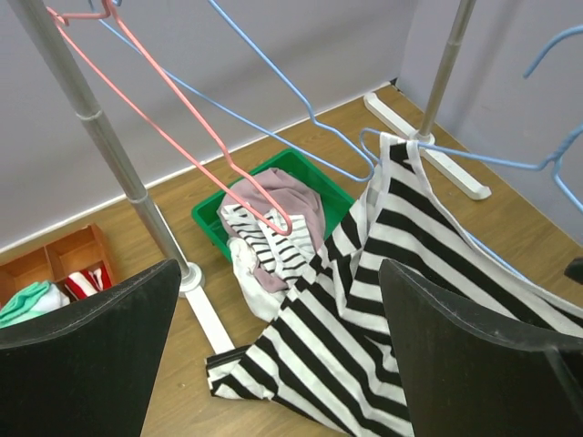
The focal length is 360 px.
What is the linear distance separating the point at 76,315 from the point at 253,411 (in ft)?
1.687

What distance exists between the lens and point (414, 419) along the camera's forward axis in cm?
10.9

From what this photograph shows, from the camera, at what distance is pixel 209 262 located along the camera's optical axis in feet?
2.175

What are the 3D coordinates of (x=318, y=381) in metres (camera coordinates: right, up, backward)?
(0.034, -0.220, -0.491)

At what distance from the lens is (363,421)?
48.0 centimetres

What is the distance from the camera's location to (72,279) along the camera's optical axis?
0.586m

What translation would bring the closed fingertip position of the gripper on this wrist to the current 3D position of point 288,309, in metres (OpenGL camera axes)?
(-0.002, -0.105, -0.364)

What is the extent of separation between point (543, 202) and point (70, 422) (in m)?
0.866

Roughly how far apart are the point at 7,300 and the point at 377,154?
0.759 metres

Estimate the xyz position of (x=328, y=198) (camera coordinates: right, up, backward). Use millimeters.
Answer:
(68, 49, -707)

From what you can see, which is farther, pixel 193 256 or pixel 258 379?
pixel 193 256

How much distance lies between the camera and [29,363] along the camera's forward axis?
6.6 cm

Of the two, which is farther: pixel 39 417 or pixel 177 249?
pixel 177 249

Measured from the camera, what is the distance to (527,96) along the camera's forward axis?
676mm

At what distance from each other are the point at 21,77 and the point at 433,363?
2.110 ft

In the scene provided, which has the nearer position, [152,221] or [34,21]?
[34,21]

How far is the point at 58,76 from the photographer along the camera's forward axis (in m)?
0.285

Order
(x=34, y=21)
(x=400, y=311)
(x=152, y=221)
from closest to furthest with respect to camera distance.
(x=400, y=311) → (x=34, y=21) → (x=152, y=221)

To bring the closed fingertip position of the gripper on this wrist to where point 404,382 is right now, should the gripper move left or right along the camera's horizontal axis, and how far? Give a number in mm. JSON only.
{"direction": "right", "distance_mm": 43}

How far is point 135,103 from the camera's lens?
62.4 cm

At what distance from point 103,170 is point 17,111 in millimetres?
175

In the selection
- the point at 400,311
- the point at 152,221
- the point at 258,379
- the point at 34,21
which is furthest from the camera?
the point at 258,379

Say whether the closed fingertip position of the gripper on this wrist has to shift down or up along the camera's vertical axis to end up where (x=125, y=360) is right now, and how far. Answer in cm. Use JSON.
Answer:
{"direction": "down", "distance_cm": 2.1}

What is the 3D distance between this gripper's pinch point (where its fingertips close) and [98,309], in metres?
0.073

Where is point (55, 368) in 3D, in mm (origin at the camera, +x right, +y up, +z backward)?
(-49, -30, -73)

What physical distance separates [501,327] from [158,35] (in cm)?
63.7

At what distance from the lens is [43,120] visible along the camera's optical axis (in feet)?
1.849
